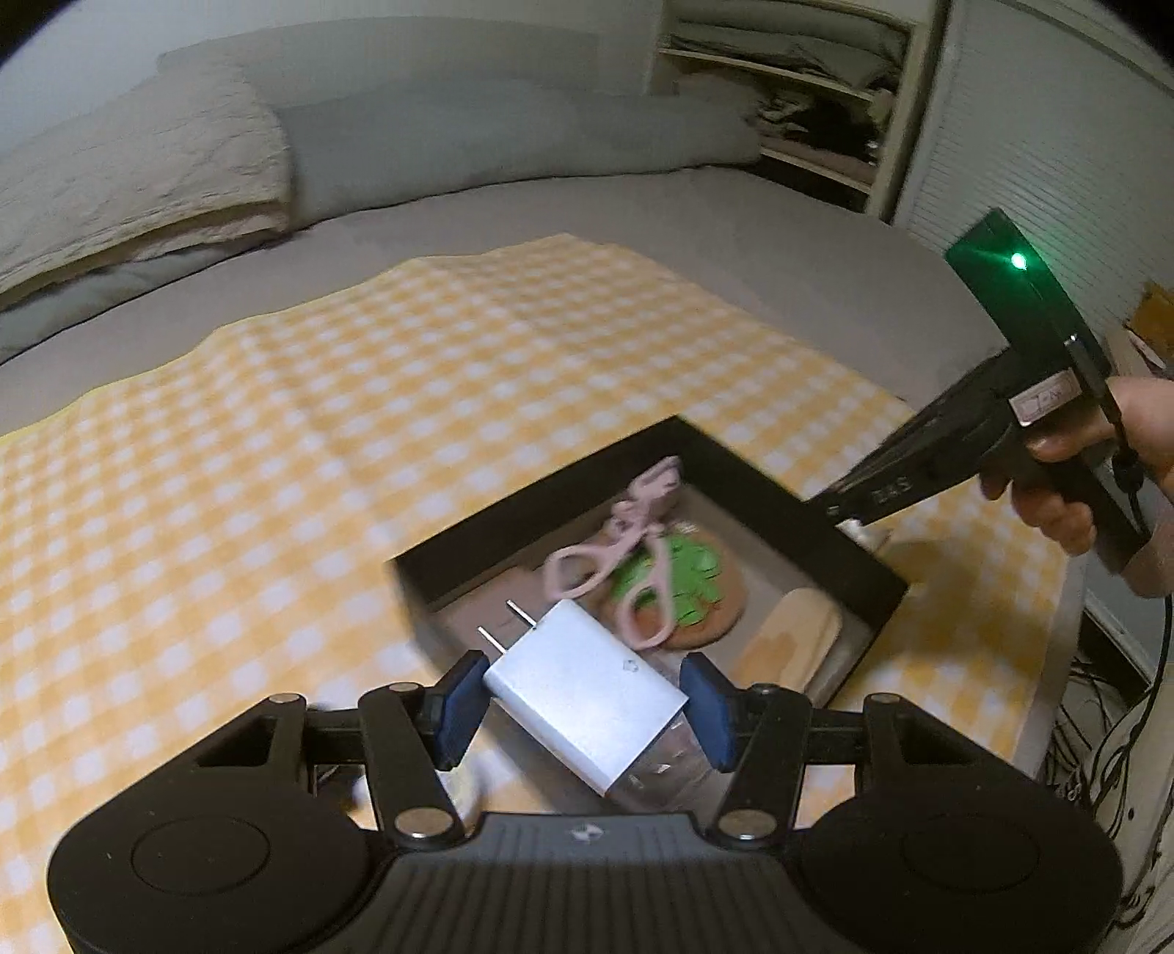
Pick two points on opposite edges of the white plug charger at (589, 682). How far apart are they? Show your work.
Actual size ≈ 3.3 cm
Edge pixels: (539, 741), (623, 644)
Size in the image = √((623 - 539)² + (741 - 644)²) = 128 px
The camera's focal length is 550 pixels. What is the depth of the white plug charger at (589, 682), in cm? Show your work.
Depth = focal length · actual size / size in the image = 550 · 3.3 / 128 = 14.2 cm
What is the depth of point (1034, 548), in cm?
37.9
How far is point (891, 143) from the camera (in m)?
0.95
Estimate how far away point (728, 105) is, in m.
1.25
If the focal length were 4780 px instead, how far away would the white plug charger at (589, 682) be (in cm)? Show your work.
Depth = focal length · actual size / size in the image = 4780 · 3.3 / 128 = 123.2 cm
